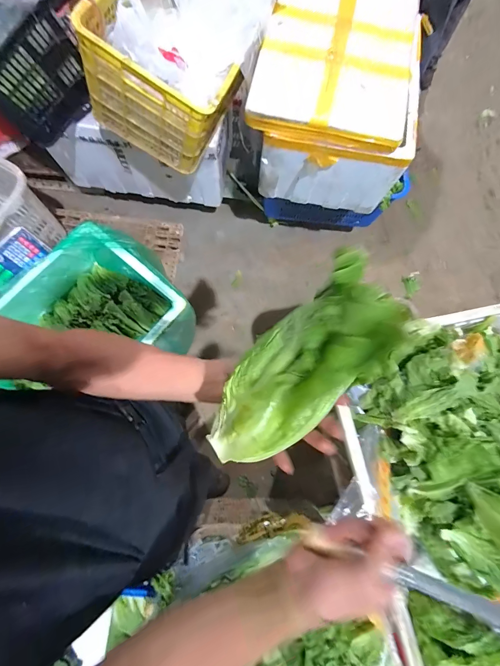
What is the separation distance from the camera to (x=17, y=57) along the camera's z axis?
0.820 meters

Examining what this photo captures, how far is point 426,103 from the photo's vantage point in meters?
1.726

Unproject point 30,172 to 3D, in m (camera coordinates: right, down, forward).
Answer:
(-1.193, -0.875, 1.553)

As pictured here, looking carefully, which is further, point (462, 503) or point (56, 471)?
point (462, 503)

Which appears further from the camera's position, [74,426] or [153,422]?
[153,422]

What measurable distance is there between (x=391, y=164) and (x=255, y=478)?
1.357m

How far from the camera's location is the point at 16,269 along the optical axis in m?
1.020

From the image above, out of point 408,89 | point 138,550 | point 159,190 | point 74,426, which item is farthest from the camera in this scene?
point 159,190

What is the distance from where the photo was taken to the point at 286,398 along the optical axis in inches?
9.64

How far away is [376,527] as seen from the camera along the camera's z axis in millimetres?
301

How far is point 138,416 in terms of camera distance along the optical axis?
0.478 meters

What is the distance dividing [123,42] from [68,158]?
699 mm

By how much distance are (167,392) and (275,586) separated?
9.35 inches

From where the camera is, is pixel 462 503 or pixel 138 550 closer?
pixel 138 550

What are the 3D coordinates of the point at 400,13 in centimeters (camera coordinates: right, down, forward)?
(47.1, -100.5, 87.4)

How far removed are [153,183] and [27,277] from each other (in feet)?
2.324

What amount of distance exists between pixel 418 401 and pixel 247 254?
3.629 ft

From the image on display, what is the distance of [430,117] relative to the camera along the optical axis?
5.685 feet

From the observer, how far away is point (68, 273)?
1.076 meters

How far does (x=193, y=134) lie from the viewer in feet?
2.746

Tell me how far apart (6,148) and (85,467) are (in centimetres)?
201.2

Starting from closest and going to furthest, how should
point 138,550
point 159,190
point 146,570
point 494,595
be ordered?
point 138,550
point 146,570
point 494,595
point 159,190

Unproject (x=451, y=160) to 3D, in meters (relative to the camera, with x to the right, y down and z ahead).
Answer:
(1.233, -1.066, 1.768)
